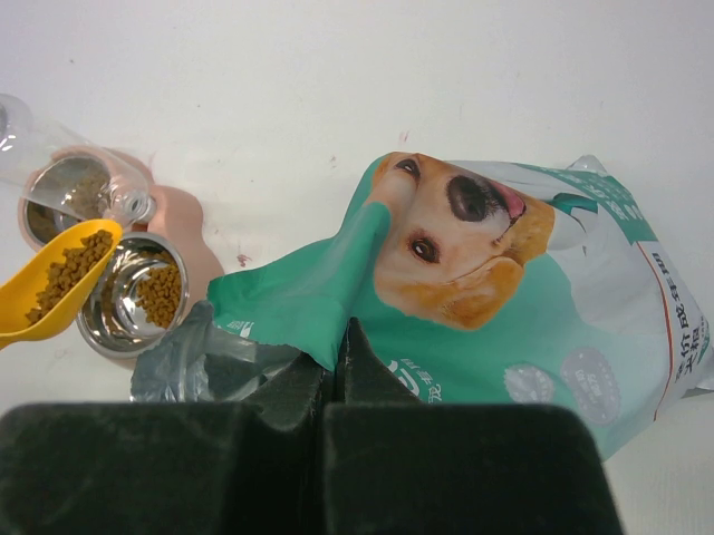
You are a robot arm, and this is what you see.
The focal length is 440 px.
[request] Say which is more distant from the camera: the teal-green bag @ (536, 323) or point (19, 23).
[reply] point (19, 23)
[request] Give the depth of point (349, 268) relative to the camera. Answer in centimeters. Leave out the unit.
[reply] 14.1
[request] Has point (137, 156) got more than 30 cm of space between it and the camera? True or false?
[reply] True
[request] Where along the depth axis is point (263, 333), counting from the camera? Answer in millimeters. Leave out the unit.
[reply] 136
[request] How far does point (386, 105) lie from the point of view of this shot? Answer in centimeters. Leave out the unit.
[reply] 49.9
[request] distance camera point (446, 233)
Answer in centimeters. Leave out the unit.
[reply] 19.4
